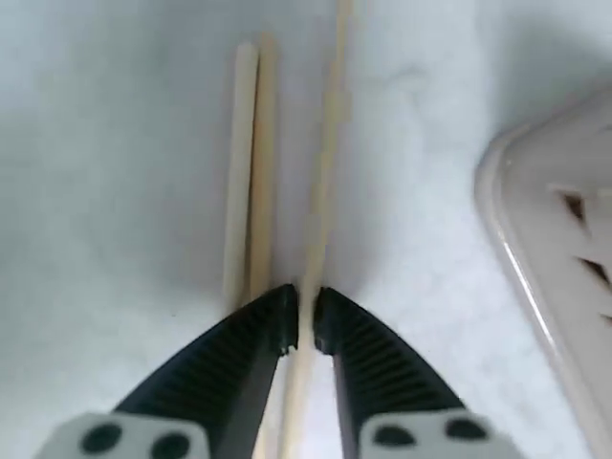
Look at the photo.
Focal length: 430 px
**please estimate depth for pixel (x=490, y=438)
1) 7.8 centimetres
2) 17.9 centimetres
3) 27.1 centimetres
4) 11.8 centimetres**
1

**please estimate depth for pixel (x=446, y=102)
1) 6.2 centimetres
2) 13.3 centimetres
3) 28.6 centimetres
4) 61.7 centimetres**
2

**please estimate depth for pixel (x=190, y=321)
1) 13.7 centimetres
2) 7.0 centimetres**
1

